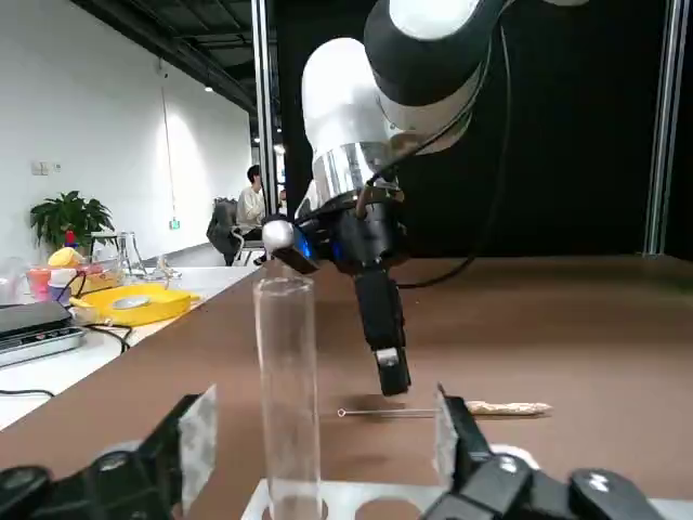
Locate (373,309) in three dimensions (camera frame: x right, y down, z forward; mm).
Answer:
(21, 37, 362)

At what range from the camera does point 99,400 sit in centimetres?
43.7

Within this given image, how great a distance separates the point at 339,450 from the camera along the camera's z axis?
0.340 m

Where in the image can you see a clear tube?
(290, 402)

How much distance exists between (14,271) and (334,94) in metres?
0.827

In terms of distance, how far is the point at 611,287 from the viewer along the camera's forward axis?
0.846 metres

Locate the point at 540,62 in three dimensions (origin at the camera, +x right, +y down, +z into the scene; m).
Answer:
(0.546, -0.578, 1.181)

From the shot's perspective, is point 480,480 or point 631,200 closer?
point 480,480

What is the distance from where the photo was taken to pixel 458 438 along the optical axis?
111mm

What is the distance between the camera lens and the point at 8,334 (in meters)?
0.593

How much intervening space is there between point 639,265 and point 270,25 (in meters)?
1.204

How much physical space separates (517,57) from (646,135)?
431mm

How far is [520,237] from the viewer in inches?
50.49

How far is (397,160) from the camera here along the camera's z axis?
0.388 metres

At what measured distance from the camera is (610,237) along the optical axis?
1.251m

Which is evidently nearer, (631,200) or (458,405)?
(458,405)

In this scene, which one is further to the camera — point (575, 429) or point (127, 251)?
point (127, 251)

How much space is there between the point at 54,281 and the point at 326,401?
76.4 cm
